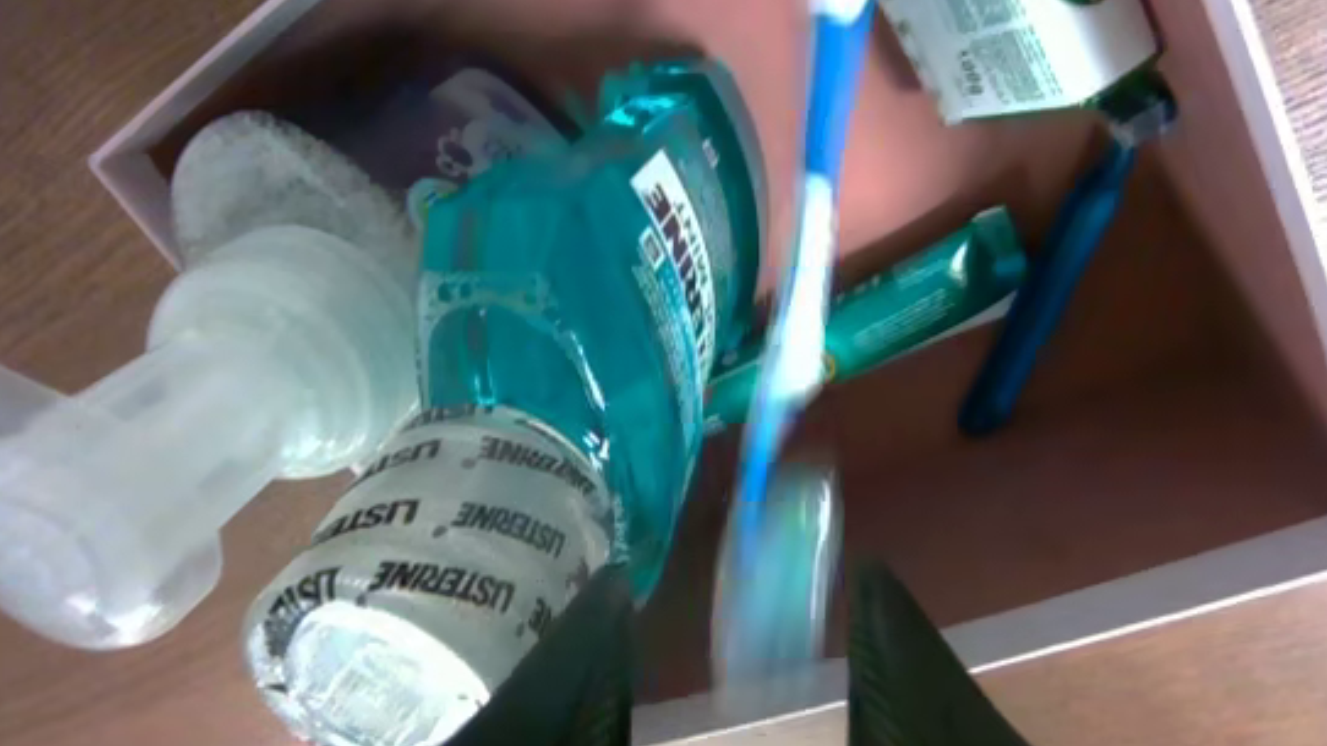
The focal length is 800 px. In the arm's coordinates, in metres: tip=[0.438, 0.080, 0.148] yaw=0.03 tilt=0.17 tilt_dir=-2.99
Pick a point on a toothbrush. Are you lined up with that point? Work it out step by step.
Toothbrush: at (806, 243)
Where the gripper would land: (809, 211)
Gap right in the image ≈ 0.000 m
Gap up in the image ≈ -0.009 m
Image right, in the arm's axes = (cos(yaw), sin(yaw)) = (cos(0.03), sin(0.03)) = (1.000, 0.030)
Image up, in the arm's axes = (-sin(yaw), cos(yaw)) = (-0.030, 1.000)
Move = gap right * image right + gap up * image up = 0.000 * (1.000, 0.030) + (-0.009) * (-0.030, 1.000) = (0.000, -0.009) m
Goal = tip + move = (0.438, 0.080) + (0.000, -0.009) = (0.438, 0.071) m
Length of the move = sqrt(0.000^2 + (-0.009)^2) = 0.009 m
Lined up (within 0.02 m)? 0.009 < 0.02, so yes
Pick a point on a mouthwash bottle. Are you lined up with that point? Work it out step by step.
Mouthwash bottle: at (554, 338)
Where the gripper would land: (809, 211)
Gap right in the image ≈ -0.025 m
Gap up in the image ≈ 0.024 m, after correcting for the viewing angle (in raw pixels, the point is below the landing spot)
Image right, in the arm's axes = (cos(yaw), sin(yaw)) = (cos(0.03), sin(0.03)) = (1.000, 0.030)
Image up, in the arm's axes = (-sin(yaw), cos(yaw)) = (-0.030, 1.000)
Move = gap right * image right + gap up * image up = -0.025 * (1.000, 0.030) + 0.024 * (-0.030, 1.000) = (-0.026, 0.023) m
Goal = tip + move = (0.438, 0.080) + (-0.026, 0.023) = (0.412, 0.103) m
Length of the move = sqrt((-0.026)^2 + 0.023^2) = 0.035 m
Lined up (within 0.02 m)? 0.035 >= 0.02, so no
